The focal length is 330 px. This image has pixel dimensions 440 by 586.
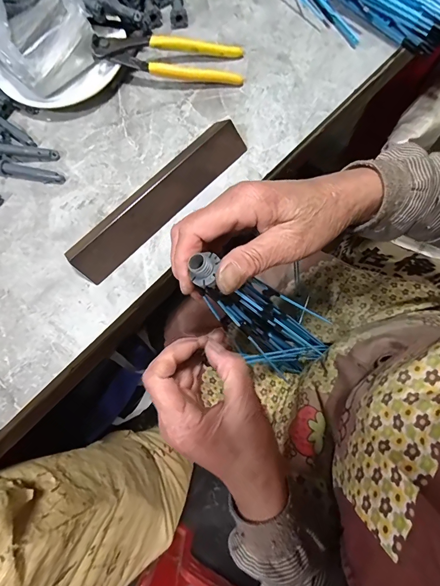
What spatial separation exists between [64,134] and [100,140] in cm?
4.3

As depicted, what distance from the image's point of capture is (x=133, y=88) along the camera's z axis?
0.392 m

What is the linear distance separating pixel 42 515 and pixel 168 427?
0.277 metres

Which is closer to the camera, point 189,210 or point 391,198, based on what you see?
point 391,198

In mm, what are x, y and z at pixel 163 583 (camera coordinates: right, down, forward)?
(-136, 702, 803)

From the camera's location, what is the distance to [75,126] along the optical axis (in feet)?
1.259

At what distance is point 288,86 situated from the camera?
38.2cm

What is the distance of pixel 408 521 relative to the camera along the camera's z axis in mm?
182

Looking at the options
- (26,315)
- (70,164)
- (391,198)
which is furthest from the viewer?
(70,164)

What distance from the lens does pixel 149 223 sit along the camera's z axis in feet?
1.108

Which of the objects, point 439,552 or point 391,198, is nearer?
point 439,552

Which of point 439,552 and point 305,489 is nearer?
point 439,552

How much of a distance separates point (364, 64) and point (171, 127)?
0.236 m

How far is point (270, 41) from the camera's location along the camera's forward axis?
401mm

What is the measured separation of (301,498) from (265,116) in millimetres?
424

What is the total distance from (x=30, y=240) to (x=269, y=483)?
1.070ft

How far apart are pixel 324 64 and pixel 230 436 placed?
16.39 inches

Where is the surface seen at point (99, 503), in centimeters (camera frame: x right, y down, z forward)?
(-16.6, 29.0, 45.8)

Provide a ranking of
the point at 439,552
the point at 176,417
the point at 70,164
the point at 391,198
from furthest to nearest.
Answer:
the point at 70,164 → the point at 391,198 → the point at 176,417 → the point at 439,552

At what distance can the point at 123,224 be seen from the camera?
1.086 feet

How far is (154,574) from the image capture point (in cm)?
83.7

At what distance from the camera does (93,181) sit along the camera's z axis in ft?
1.204

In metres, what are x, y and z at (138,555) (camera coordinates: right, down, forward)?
(-0.157, 0.505, 0.640)
